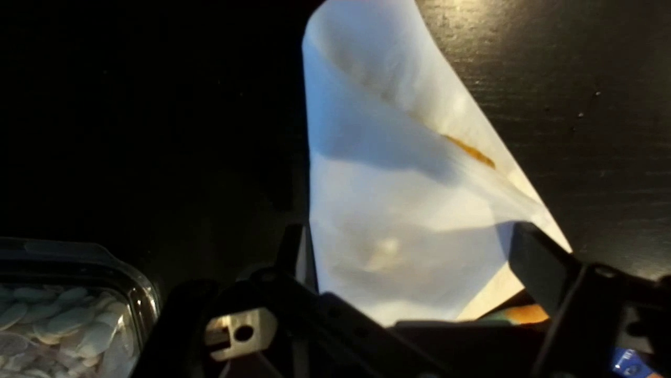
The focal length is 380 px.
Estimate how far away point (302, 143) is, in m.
0.167
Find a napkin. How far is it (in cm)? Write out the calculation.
Pixel: (415, 209)
Edge pixels: (309, 218), (479, 109)
Apparent span = sqrt((479 - 309)^2 + (218 - 109)^2) = 202 px
True span ≈ 8.3 cm
Depth = focal length * true span / apparent span = 380 * 8.3 / 202 = 15.6 cm
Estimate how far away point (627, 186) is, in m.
0.188
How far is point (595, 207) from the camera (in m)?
0.191
